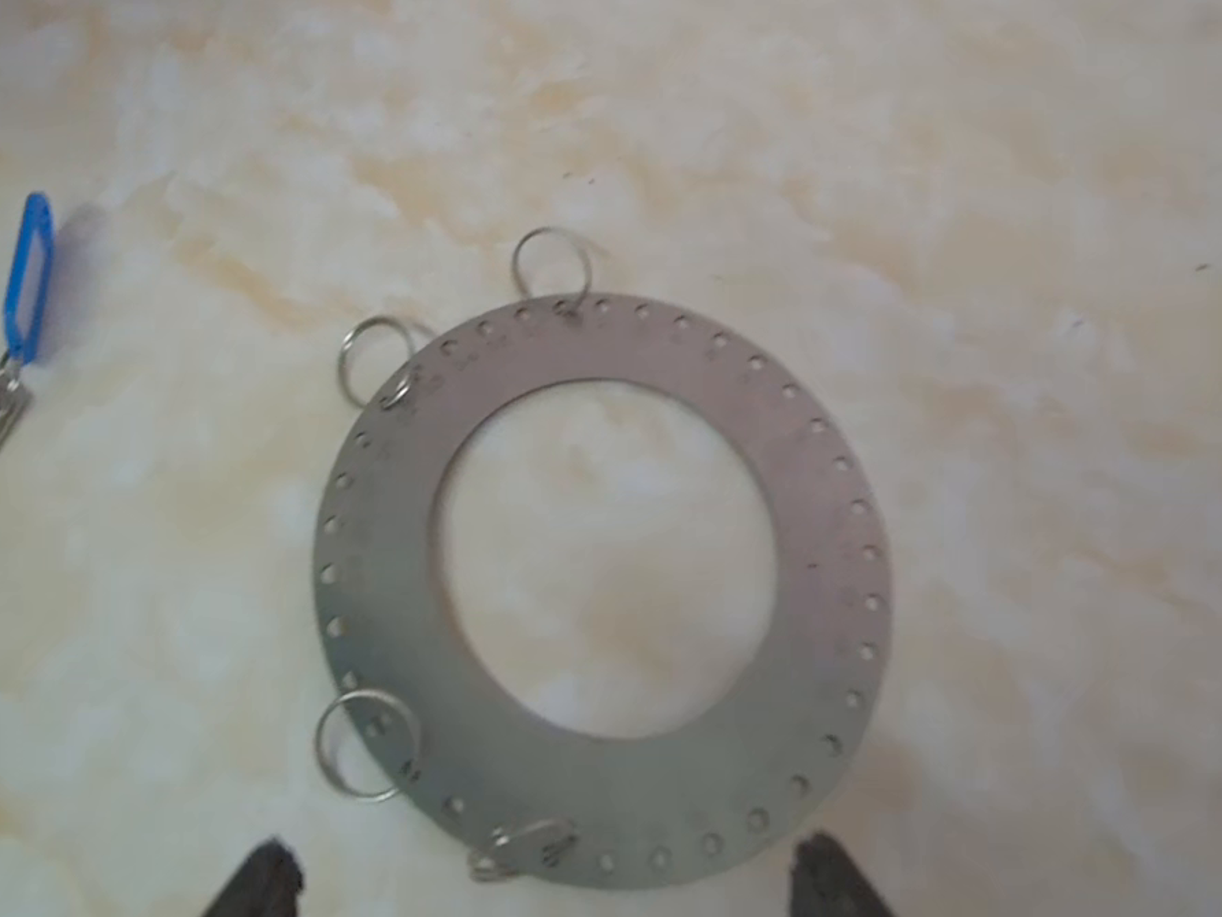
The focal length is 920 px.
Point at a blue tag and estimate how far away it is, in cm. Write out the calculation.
Location: (23, 302)
Endpoints: (15, 361), (43, 193)
Size in the image = sqrt((43 - 15)^2 + (361 - 193)^2) = 170 px
Physical size ≈ 4.7 cm
Depth = focal length * physical size / size in the image = 920 * 4.7 / 170 = 25.4 cm
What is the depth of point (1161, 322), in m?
0.263
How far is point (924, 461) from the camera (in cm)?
24.2
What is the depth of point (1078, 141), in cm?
29.6
